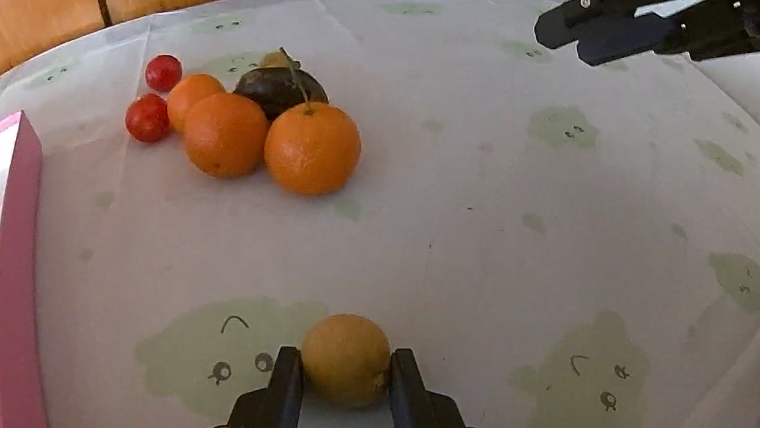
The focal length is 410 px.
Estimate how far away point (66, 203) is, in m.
0.172
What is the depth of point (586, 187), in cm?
18.6
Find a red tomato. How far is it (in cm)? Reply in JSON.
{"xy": [146, 117], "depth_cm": 19.0}
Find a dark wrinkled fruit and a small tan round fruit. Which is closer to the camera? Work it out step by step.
Dark wrinkled fruit: pixel (271, 87), depth ≈ 17.5 cm
Small tan round fruit: pixel (344, 349), depth ≈ 10.6 cm
Depths: 10.6 < 17.5
Answer: small tan round fruit
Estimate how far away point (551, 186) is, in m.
0.185
